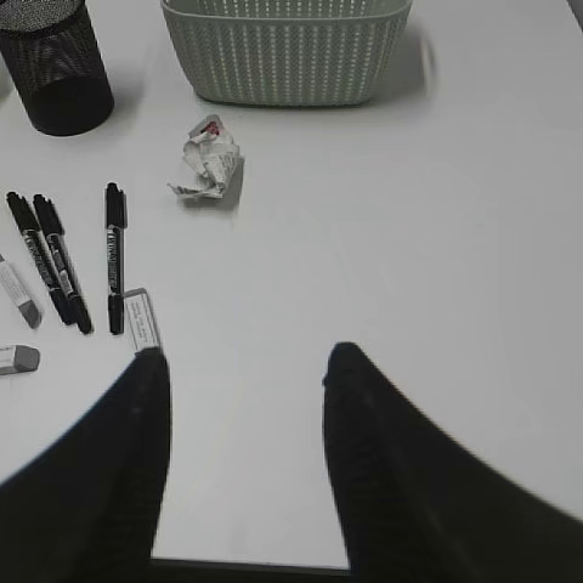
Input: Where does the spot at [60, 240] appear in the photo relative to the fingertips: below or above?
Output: above
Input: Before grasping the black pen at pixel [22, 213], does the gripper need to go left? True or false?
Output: true
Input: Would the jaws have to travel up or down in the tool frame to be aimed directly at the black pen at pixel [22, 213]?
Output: down
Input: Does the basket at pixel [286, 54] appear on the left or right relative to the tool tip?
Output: right
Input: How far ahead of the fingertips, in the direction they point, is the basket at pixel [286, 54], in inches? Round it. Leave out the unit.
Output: 16
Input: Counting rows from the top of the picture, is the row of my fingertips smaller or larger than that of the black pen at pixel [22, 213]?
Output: larger
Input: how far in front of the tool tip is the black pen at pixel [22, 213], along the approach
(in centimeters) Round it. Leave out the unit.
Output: 33
